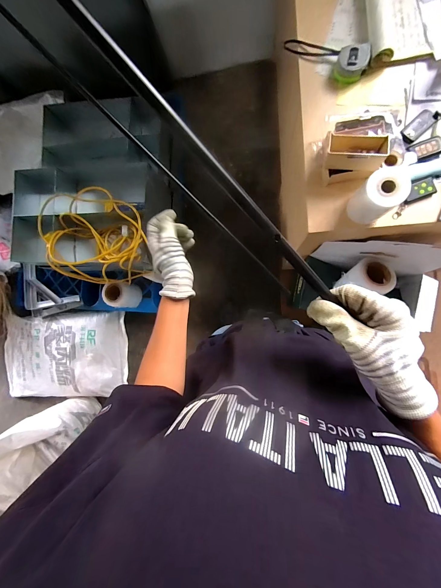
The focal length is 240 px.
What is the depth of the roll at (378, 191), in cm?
47.3
